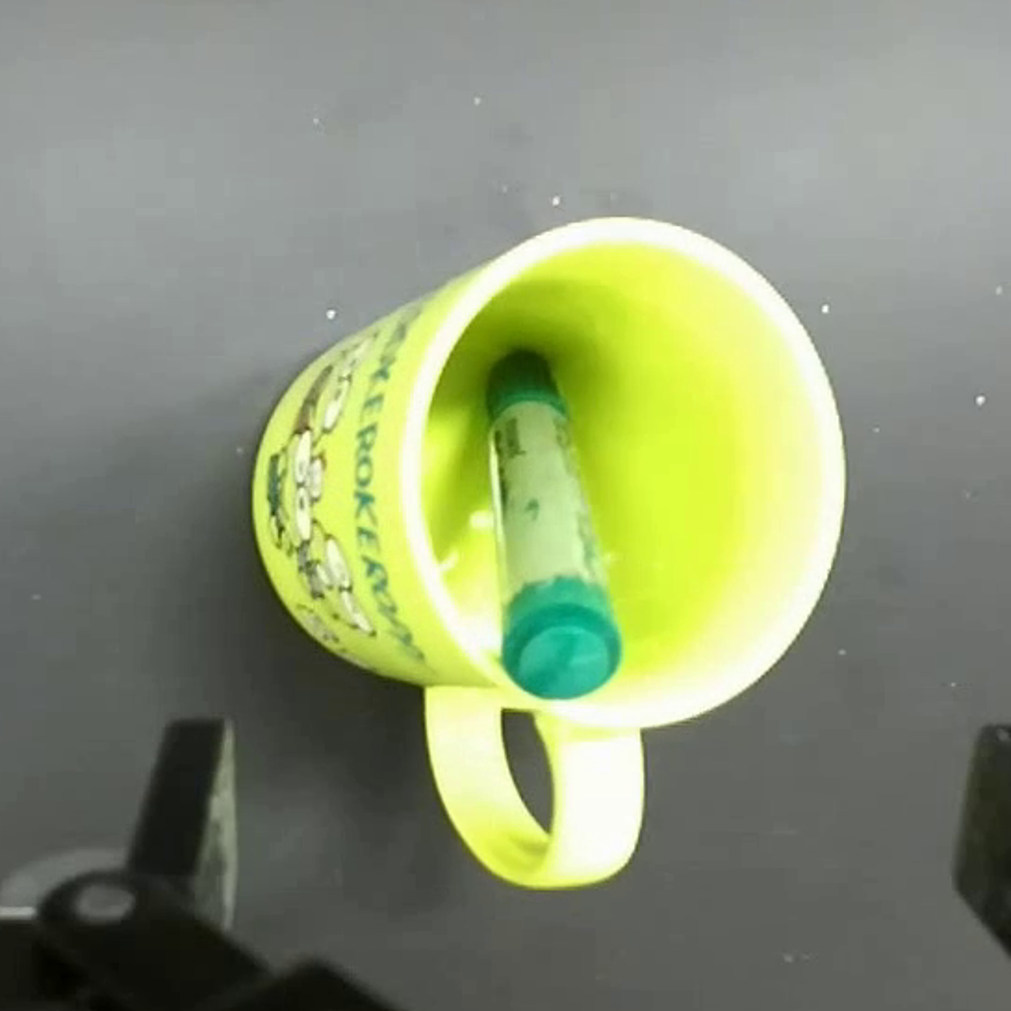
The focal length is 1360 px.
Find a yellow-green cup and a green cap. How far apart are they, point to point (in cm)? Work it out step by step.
Yellow-green cup: at (692, 383), depth ≈ 26.7 cm
Green cap: at (561, 648), depth ≈ 21.2 cm
Gap in the image plane ≈ 6.1 cm
Depth gap = 26.7 - 21.2 = 5.5 cm
Straight-line distance = sqrt(gap in the image plane^2 + depth gap^2) = sqrt(6.1^2 + 5.5^2) = 8.2 cm
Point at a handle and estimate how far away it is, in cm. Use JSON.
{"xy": [561, 856], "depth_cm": 25.3}
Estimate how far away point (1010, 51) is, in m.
0.377
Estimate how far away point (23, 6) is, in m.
0.289
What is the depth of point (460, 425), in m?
0.316
